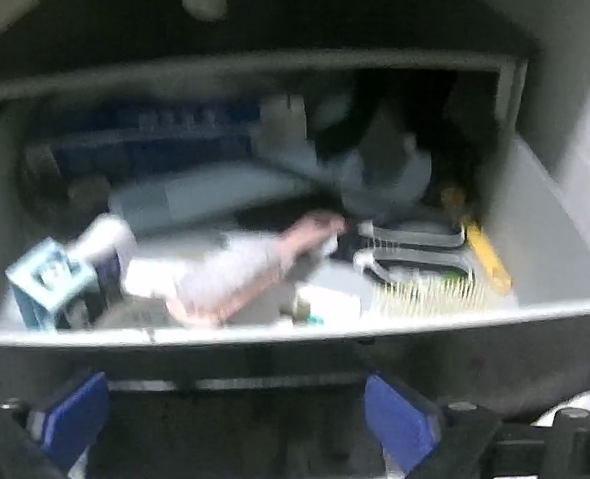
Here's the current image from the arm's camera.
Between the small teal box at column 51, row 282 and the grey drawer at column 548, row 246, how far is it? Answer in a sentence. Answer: From the grey drawer at column 548, row 246 to the small teal box at column 51, row 282 it is 30 centimetres.
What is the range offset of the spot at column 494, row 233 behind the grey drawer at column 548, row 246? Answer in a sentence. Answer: The distance from the camera to the spot at column 494, row 233 exceeds that to the grey drawer at column 548, row 246 by 7 centimetres.
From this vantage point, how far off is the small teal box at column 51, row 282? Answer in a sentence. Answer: The distance from the camera to the small teal box at column 51, row 282 comes out to 26 centimetres.
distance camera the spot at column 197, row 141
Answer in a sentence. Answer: The distance from the camera to the spot at column 197, row 141 comes out to 39 centimetres.
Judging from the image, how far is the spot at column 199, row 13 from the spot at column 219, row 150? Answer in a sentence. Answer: Measured point to point, the spot at column 199, row 13 and the spot at column 219, row 150 are 11 centimetres apart.
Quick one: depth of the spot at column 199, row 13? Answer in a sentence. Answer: In this image, the depth of the spot at column 199, row 13 is roughly 35 centimetres.
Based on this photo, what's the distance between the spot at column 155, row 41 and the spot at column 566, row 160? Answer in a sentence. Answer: Going straight from the spot at column 155, row 41 to the spot at column 566, row 160 covers 31 centimetres.
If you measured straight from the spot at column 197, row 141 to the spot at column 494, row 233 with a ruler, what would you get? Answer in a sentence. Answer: A string stretched from the spot at column 197, row 141 to the spot at column 494, row 233 would measure 24 centimetres.
